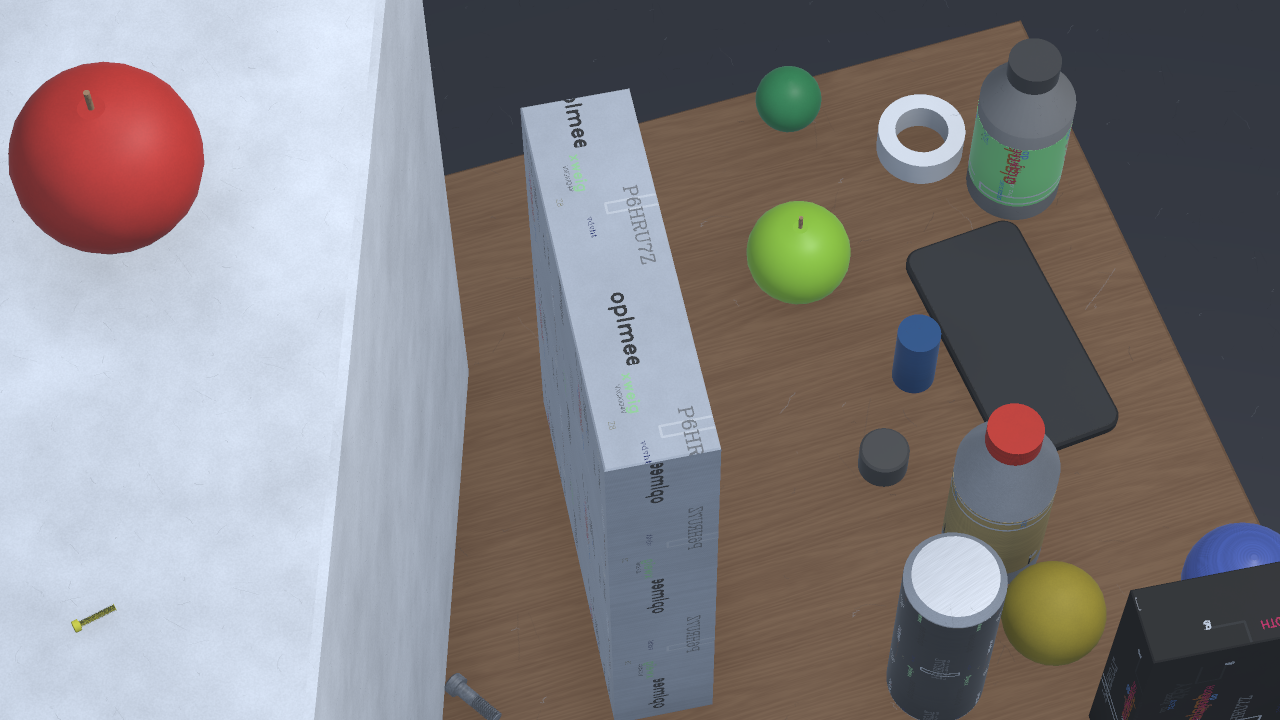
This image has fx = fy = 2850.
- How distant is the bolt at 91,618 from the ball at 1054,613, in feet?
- 2.1 ft.
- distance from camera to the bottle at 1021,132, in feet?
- 5.3 ft.
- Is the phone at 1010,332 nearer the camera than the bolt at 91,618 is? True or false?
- False.
